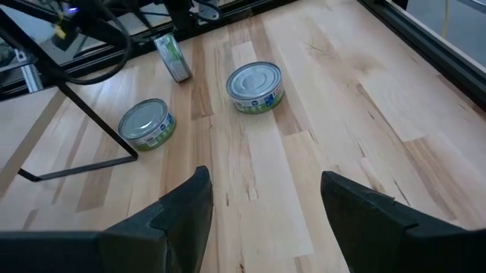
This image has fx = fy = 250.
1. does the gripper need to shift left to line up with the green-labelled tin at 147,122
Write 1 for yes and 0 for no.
1
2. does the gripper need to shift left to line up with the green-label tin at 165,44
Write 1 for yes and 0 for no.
1
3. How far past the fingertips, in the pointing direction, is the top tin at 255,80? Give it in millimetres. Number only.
283
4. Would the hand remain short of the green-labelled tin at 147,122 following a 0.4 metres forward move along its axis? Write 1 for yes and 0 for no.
0
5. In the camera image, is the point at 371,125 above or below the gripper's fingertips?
above
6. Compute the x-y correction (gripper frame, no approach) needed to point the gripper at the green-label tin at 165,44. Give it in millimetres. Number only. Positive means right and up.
(-156, 59)
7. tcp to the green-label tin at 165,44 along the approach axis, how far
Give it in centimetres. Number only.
37.6
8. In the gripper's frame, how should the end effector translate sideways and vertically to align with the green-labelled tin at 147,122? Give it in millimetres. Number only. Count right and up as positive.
(-163, -54)
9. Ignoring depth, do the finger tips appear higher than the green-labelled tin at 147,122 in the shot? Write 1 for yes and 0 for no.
0
